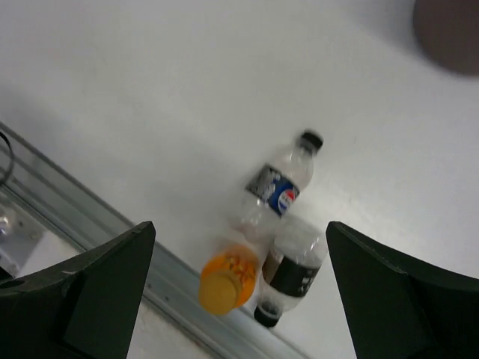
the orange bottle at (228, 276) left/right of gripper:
left
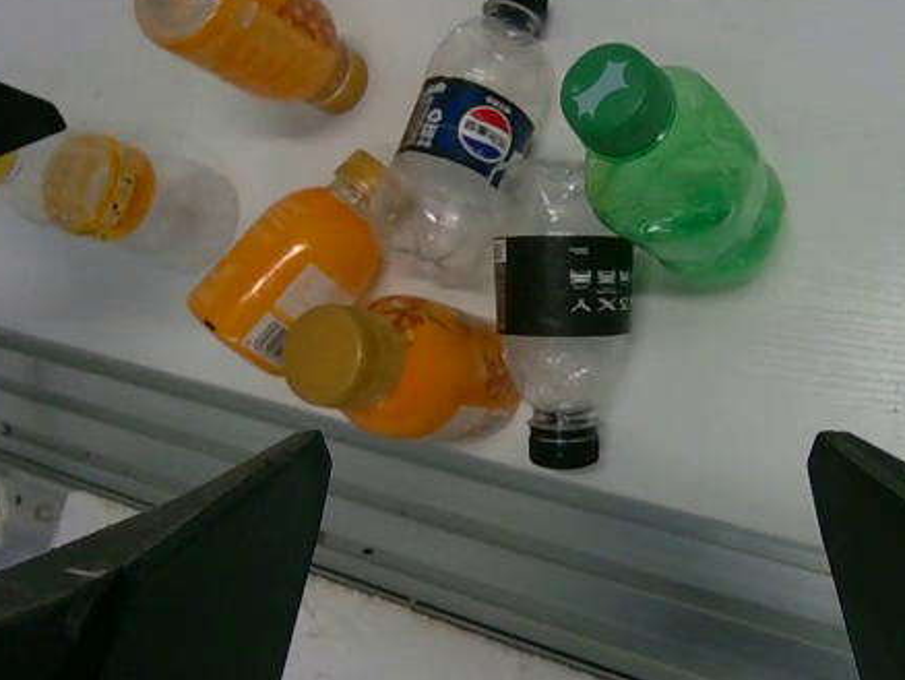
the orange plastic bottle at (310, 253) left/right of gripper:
left
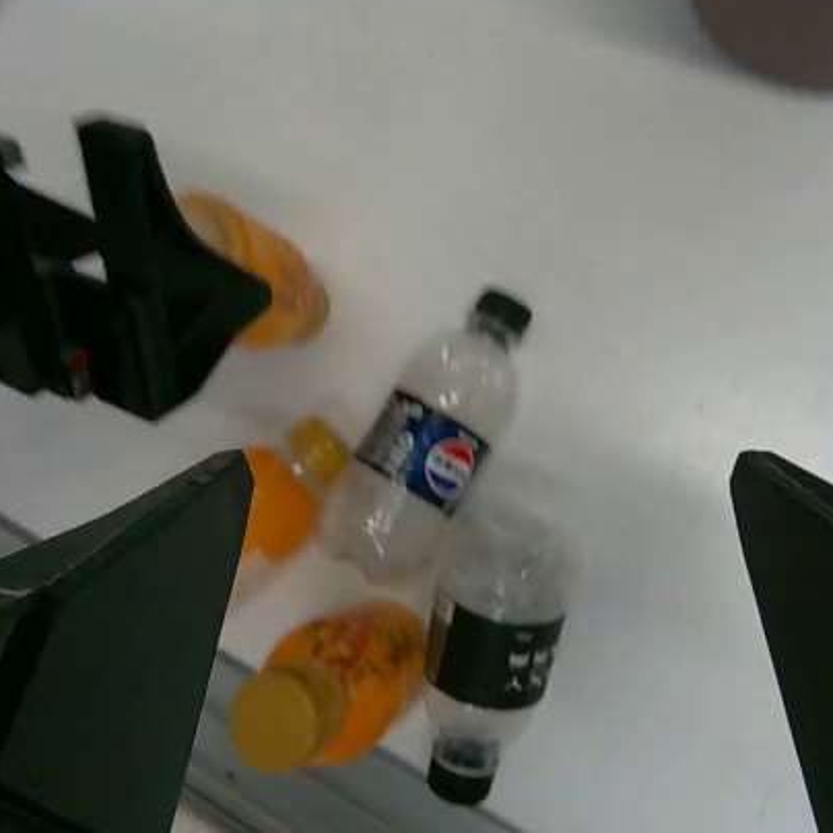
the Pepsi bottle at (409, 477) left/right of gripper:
left
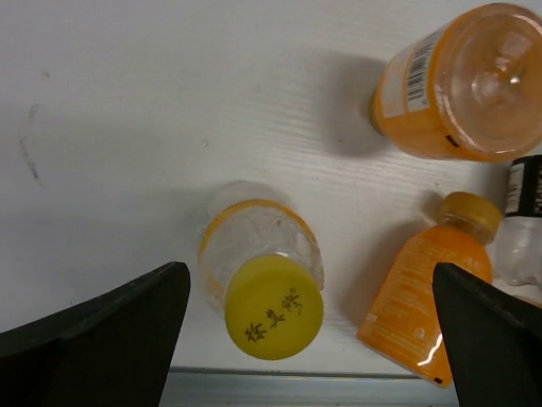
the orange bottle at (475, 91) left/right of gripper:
right
